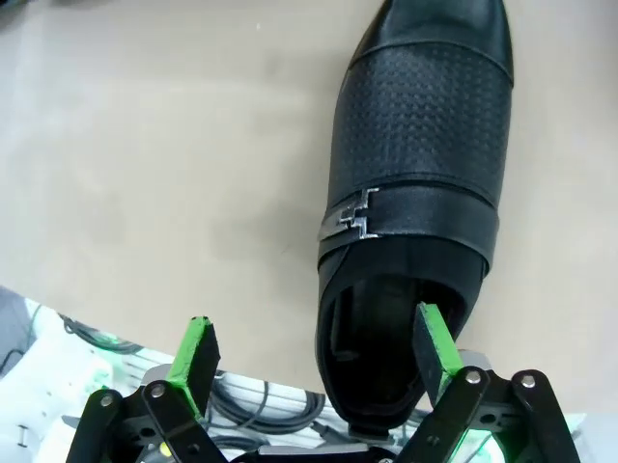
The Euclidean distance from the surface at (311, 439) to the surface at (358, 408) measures 0.430 metres.
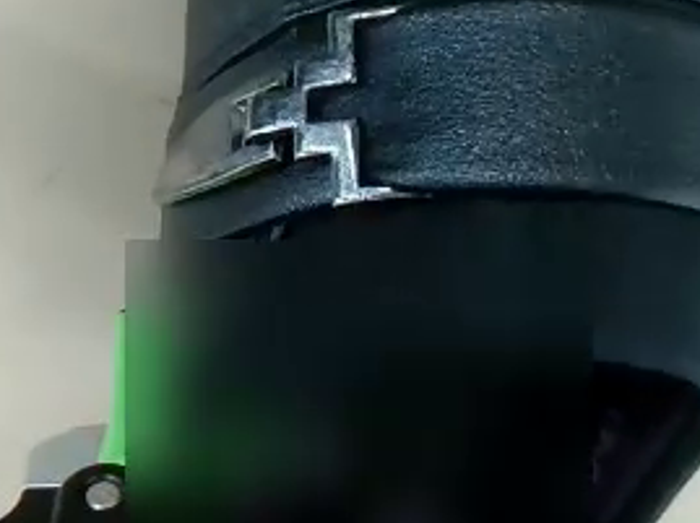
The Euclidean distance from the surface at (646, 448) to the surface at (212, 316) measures 0.055 metres.
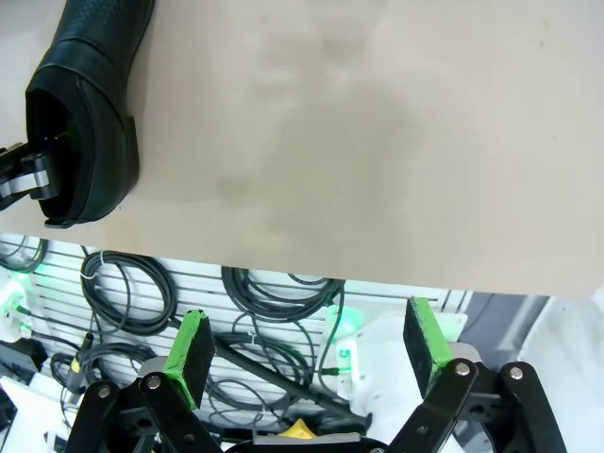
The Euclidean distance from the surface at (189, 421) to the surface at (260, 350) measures 0.522 metres.
